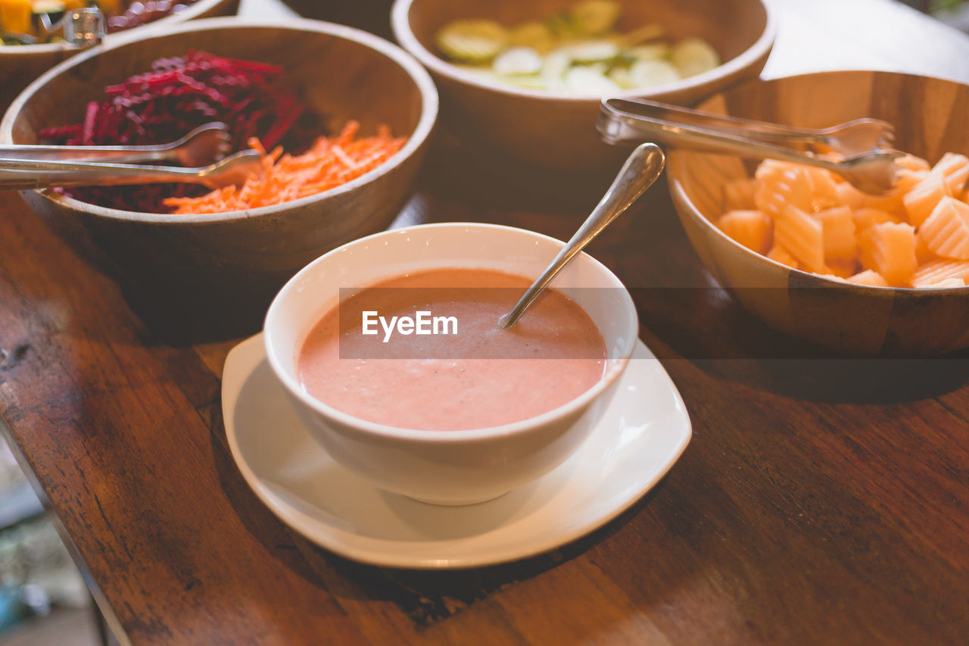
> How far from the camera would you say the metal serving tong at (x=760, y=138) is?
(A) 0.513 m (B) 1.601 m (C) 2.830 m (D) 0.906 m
(A)
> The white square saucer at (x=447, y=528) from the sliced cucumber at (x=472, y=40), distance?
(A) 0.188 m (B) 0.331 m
(B)
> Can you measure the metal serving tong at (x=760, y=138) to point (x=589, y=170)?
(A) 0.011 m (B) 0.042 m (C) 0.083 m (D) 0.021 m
(C)
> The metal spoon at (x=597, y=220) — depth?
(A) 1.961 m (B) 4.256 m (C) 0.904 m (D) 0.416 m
(D)
